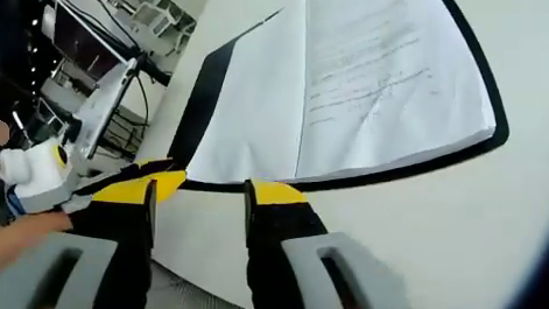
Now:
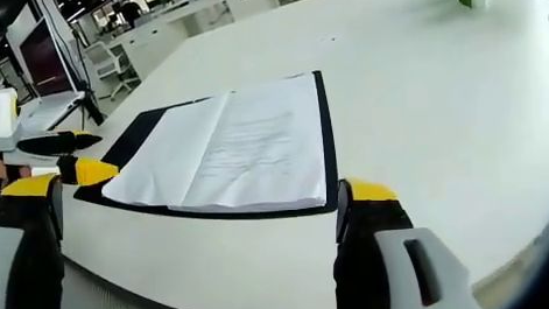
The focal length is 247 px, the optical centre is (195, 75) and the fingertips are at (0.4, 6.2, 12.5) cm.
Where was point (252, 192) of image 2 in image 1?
[398, 136]
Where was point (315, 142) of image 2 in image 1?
[452, 34]
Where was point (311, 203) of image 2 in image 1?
[480, 137]
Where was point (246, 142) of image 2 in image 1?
[359, 55]
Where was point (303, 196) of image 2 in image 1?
[472, 128]
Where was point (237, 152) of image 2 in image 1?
[352, 73]
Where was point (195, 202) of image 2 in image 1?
[314, 168]
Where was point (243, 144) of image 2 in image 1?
[355, 58]
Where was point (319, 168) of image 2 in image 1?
[475, 73]
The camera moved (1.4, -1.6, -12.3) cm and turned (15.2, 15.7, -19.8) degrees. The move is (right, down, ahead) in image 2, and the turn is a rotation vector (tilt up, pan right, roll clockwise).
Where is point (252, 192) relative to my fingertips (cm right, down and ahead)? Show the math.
Same point in image 1: (398, 136)
Lens distortion: too large to triangulate
Depth ≈ 26.7 cm
Right of the camera ≈ 6.8 cm
Down from the camera ≈ 14.1 cm
Offset = (right, down, depth) - fingertips = (6.8, 14.1, 26.7) - (0.4, 6.2, 12.5) = (6.4, 7.9, 14.2) cm
Is that point where the fingertips would close? no
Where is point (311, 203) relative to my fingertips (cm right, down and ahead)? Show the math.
Same point in image 1: (480, 137)
Lens distortion: too large to triangulate
Depth ≈ 21.9 cm
Right of the camera ≈ 12.6 cm
Down from the camera ≈ 13.9 cm
Offset = (right, down, depth) - fingertips = (12.6, 13.9, 21.9) - (0.4, 6.2, 12.5) = (12.2, 7.7, 9.4) cm
Is that point where the fingertips would close? no
